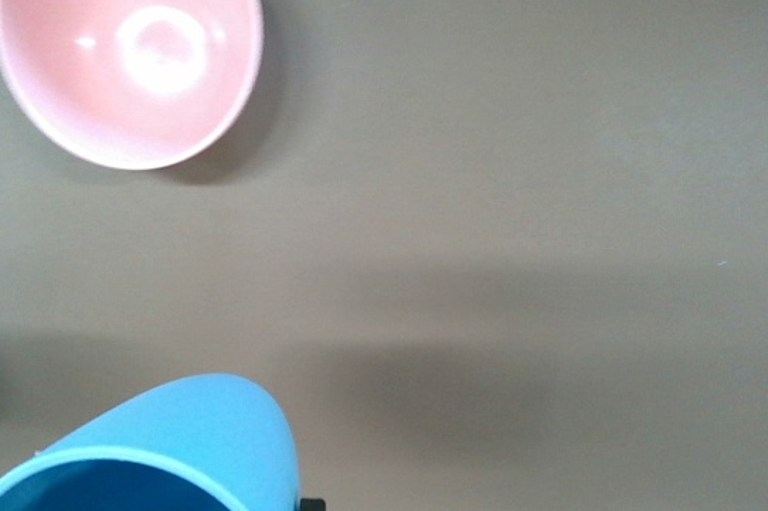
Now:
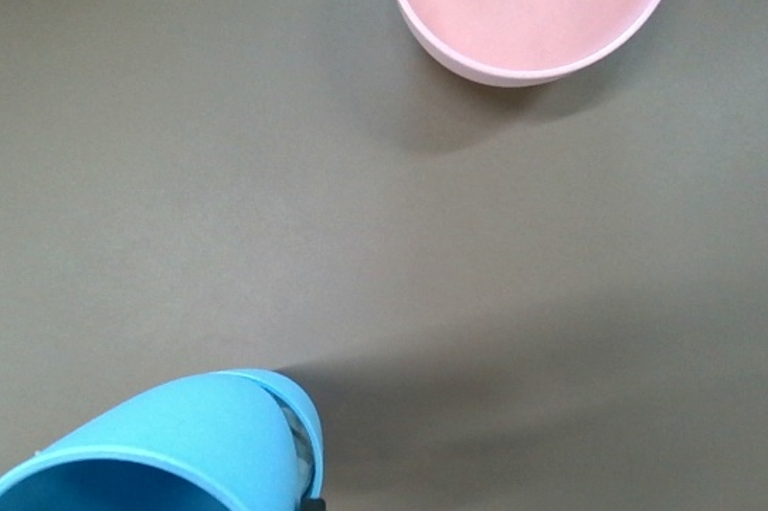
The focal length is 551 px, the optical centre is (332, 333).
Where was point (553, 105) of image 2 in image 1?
[185, 171]
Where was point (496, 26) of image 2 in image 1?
[140, 87]
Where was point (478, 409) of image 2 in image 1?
[73, 400]
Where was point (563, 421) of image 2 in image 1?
hidden
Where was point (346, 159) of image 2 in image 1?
out of view
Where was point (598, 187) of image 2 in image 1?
[208, 254]
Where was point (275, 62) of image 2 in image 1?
out of view
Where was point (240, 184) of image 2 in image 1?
out of view
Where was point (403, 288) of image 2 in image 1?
[28, 286]
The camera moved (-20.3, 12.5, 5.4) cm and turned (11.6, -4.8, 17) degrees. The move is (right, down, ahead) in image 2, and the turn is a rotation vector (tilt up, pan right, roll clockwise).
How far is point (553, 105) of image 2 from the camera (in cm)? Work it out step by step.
In image 1: (185, 171)
Lens distortion: small
With the camera's turn undone = (185, 171) rotated by (-11.6, 4.8, -17) degrees = (214, 328)
Disparity in x = 214 - 553 = -339 px
Pixels from centre = 214 - 332 = -118 px
Depth = (focal length * move right - pixels from centre * move ahead) / disparity = (551 * (-20.3) - (-118) * 5.4) / (-339) = (-11185.3 - (-637.2)) / (-339) = -10548.1 / (-339) = 31.1 cm
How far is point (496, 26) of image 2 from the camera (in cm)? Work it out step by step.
In image 1: (140, 87)
Lens distortion: small
With the camera's turn undone = (140, 87) rotated by (-11.6, 4.8, -17) degrees = (157, 268)
Disparity in x = 157 - 496 = -339 px
Pixels from centre = 157 - 332 = -175 px
Depth = (focal length * move right - pixels from centre * move ahead) / disparity = (551 * (-20.3) - (-175) * 5.4) / (-339) = (-11185.3 - (-945)) / (-339) = -10240.3 / (-339) = 30.2 cm
